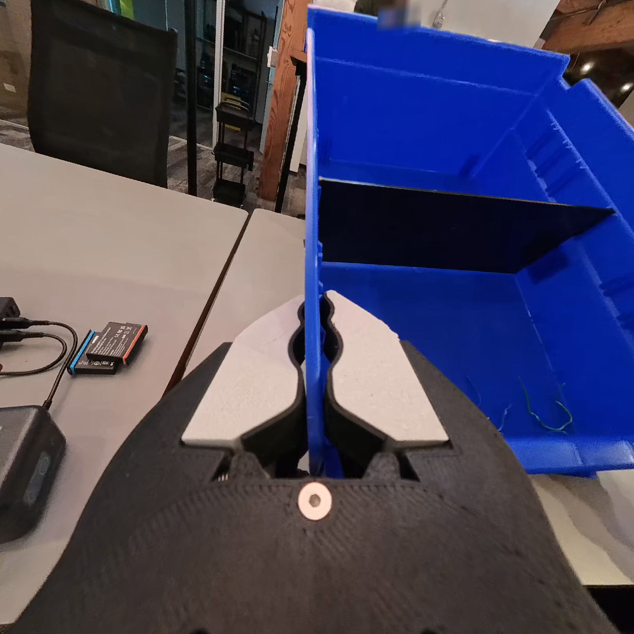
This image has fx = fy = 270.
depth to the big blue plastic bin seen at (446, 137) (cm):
25.7
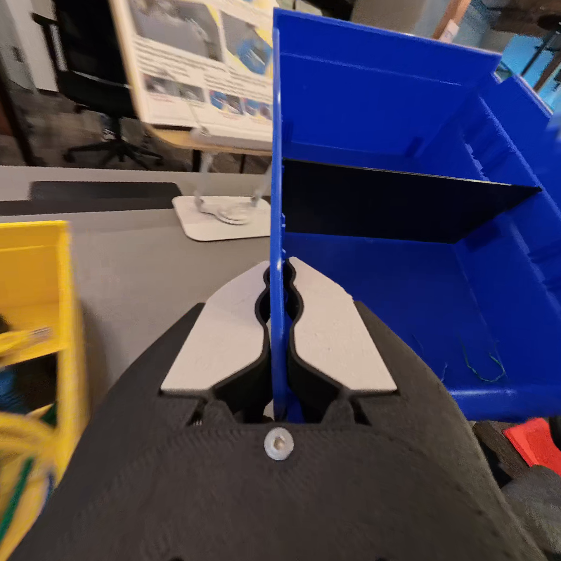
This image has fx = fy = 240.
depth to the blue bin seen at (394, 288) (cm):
20.6
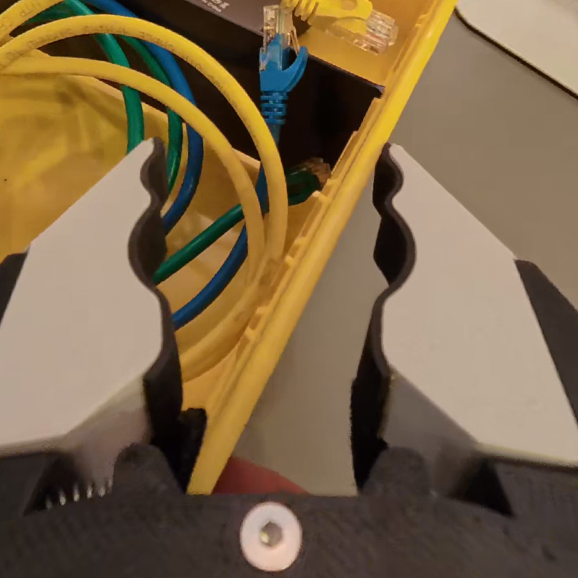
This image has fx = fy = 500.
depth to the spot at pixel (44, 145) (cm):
21.4
